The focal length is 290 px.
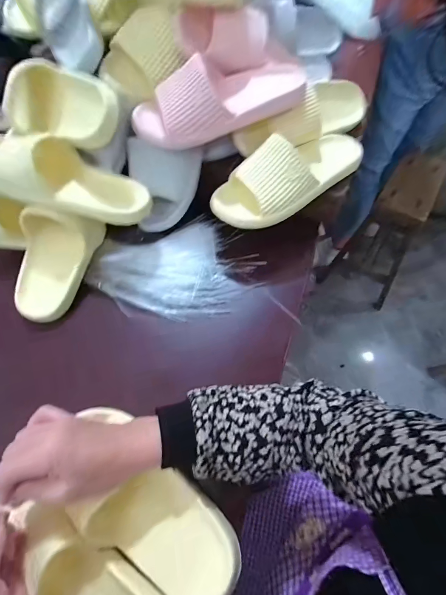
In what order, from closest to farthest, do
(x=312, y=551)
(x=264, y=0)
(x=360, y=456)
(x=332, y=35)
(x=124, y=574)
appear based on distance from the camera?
(x=360, y=456)
(x=124, y=574)
(x=312, y=551)
(x=264, y=0)
(x=332, y=35)

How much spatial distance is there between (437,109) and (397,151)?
0.42 metres

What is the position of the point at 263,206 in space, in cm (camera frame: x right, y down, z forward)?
(5.9, -13.3, 43.0)

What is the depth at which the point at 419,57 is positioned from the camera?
0.73 m

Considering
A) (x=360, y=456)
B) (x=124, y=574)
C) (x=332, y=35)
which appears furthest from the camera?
(x=332, y=35)

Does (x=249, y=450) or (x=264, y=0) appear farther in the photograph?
(x=264, y=0)

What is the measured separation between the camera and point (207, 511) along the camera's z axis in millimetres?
318

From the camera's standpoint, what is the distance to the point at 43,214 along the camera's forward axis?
1.496 ft

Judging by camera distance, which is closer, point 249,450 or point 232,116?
point 249,450

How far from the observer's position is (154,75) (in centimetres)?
45.8

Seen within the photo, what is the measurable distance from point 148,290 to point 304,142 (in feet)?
1.16

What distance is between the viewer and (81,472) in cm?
26.2

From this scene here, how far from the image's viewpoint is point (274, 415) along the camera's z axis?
1.058ft

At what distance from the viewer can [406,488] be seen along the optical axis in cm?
18.9

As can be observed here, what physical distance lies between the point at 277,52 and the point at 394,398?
1163 mm

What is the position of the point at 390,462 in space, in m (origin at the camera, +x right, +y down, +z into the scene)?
(0.120, 0.118, 0.211)

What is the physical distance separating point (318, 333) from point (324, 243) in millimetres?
415

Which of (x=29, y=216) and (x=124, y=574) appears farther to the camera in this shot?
(x=29, y=216)

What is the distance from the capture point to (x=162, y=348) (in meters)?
0.57

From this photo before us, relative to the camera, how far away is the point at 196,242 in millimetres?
521

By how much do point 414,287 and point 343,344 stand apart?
51.8 cm

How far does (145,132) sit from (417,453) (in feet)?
1.64

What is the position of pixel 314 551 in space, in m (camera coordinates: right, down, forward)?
(0.127, 0.352, 0.407)
